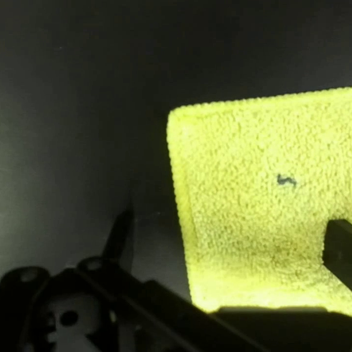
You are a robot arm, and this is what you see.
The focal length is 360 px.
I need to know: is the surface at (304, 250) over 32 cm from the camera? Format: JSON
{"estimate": false}

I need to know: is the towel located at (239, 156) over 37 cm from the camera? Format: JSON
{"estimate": false}

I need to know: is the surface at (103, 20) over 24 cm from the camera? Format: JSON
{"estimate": false}

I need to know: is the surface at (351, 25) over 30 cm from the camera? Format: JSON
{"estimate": false}

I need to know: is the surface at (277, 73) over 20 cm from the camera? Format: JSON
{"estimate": false}

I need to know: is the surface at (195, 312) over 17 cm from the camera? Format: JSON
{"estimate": false}

